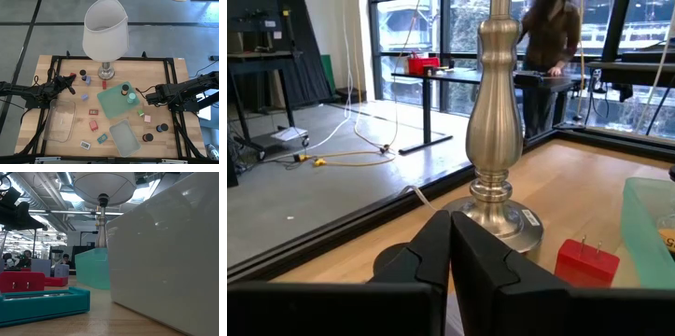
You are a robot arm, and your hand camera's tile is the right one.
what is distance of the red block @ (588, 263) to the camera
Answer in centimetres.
26.1 centimeters.
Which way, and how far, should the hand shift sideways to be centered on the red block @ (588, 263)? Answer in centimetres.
13.7 centimeters right.
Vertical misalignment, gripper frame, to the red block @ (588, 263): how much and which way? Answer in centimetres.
11.0 centimeters down.
